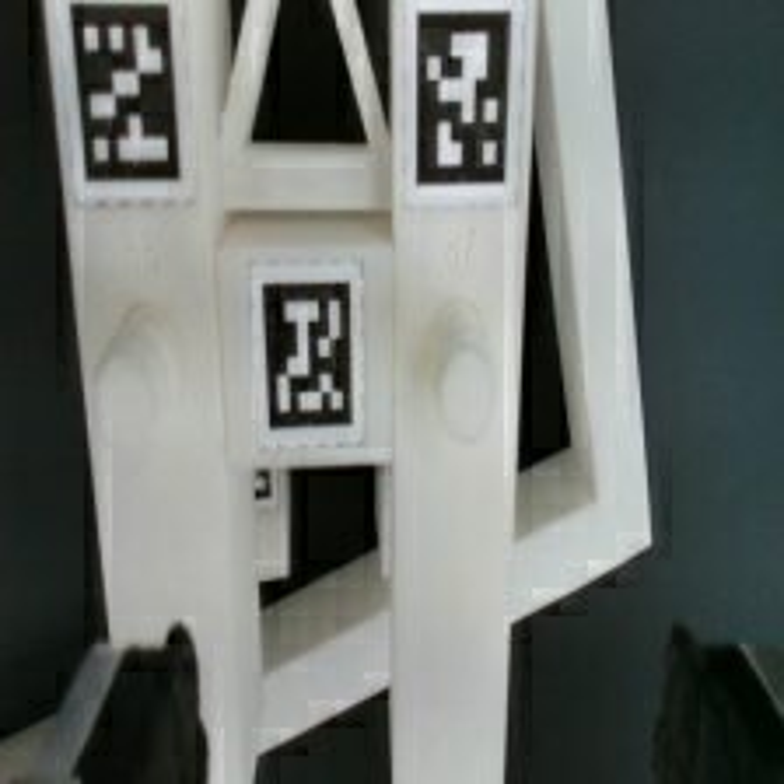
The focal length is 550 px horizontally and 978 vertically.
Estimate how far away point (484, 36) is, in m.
0.12
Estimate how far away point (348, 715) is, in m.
0.26
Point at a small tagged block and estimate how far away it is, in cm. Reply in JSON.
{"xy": [309, 362], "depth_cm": 13.0}
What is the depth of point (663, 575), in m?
0.26
